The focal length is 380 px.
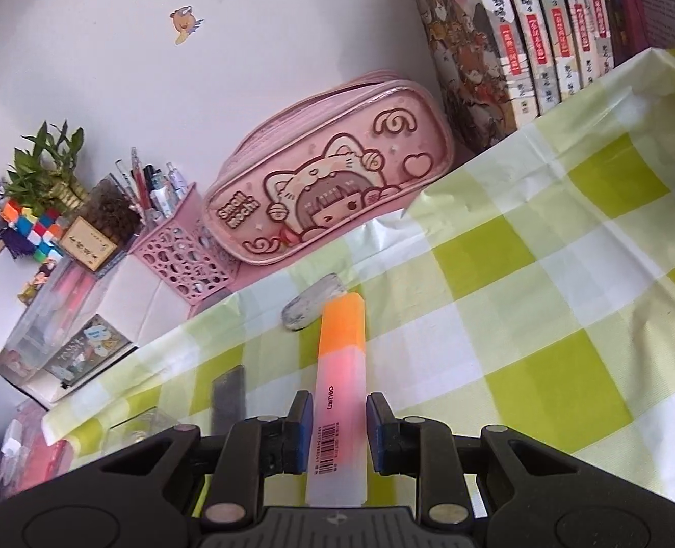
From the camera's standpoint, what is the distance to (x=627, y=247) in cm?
16.1

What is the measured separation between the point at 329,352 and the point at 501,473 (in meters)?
0.113

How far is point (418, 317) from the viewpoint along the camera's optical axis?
219mm

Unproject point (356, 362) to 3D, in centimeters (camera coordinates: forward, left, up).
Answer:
(16.4, -0.8, -3.9)

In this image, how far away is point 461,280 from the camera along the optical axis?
0.220 metres

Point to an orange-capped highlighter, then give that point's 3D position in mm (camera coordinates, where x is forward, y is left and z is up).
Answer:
[341, 361], at (163, -2, -38)

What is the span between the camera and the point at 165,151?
0.360m

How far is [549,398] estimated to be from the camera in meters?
0.141

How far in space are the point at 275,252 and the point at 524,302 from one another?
0.739 ft

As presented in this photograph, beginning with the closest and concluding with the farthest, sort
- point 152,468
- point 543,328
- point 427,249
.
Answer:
1. point 152,468
2. point 543,328
3. point 427,249

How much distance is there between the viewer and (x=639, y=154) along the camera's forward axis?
18.2 centimetres

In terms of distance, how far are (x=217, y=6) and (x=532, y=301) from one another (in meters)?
0.351

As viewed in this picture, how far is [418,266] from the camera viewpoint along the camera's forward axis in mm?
249

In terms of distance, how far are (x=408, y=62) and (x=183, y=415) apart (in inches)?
14.78

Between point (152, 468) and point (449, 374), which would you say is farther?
point (449, 374)

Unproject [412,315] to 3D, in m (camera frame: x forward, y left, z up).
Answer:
(0.223, -0.045, -0.024)

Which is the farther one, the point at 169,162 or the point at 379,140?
the point at 169,162

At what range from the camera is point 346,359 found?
16.4 cm
